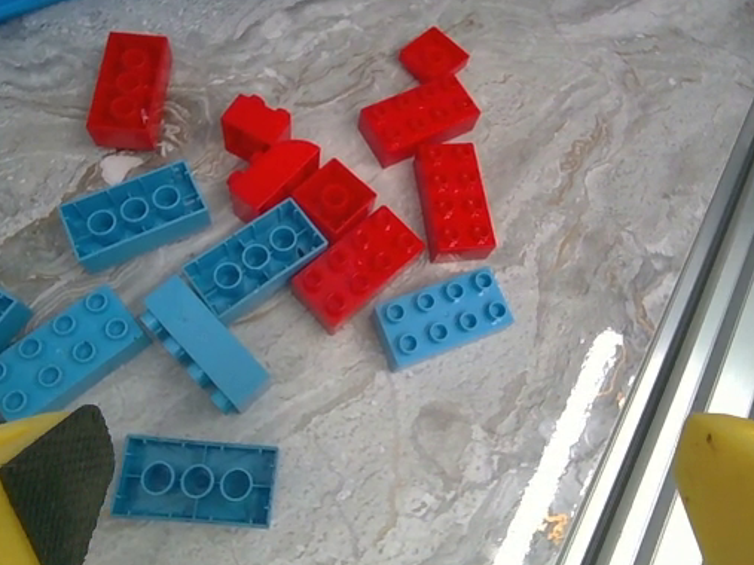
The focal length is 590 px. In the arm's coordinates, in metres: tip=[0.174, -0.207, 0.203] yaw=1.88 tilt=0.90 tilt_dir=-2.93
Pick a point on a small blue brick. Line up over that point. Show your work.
Small blue brick: at (131, 219)
Where the gripper would land: (339, 488)
Offset right in the image ≈ -0.107 m
Offset up in the image ≈ 0.121 m
Image right, in the arm's axes = (cos(yaw), sin(yaw)) = (cos(1.88), sin(1.88)) = (-0.304, 0.953)
Image up, in the arm's axes = (-sin(yaw), cos(yaw)) = (-0.953, -0.304)
Move = offset right × image right + offset up × image up = -0.107 × (-0.304, 0.953) + 0.121 × (-0.953, -0.304) = (-0.083, -0.139) m
Target = tip + move = (0.174, -0.207) + (-0.083, -0.139) = (0.091, -0.346) m
Length of the move = √((-0.083)² + (-0.139)²) = 0.162 m
Lined up before moving (within 0.02 m)? 0.162 ≥ 0.02, so no
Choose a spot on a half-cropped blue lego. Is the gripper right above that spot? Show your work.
Half-cropped blue lego: at (191, 480)
Where the gripper would land: (339, 488)
Offset right in the image ≈ -0.062 m
Offset up in the image ≈ 0.002 m
Image right, in the arm's axes = (cos(yaw), sin(yaw)) = (cos(1.88), sin(1.88)) = (-0.304, 0.953)
Image up, in the arm's axes = (-sin(yaw), cos(yaw)) = (-0.953, -0.304)
Move = offset right × image right + offset up × image up = -0.062 × (-0.304, 0.953) + 0.002 × (-0.953, -0.304) = (0.017, -0.060) m
Target = tip + move = (0.174, -0.207) + (0.017, -0.060) = (0.191, -0.267) m
Length of the move = √(0.017² + (-0.060)²) = 0.062 m
Lined up (within 0.02 m)? 0.062 ≥ 0.02, so no
